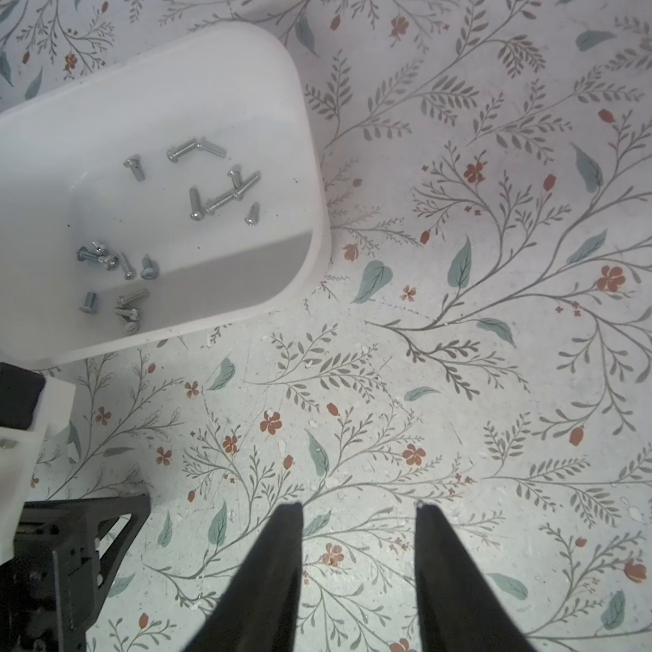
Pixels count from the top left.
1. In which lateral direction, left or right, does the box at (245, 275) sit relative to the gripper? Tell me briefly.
To bring the tool in line with the box at (245, 275), nudge it left.
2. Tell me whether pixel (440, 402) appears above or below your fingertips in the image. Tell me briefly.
In the image, pixel (440, 402) is above the fingertips.
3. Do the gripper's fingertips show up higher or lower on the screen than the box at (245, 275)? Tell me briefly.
In the picture, the gripper's fingertips appear lower than the box at (245, 275).
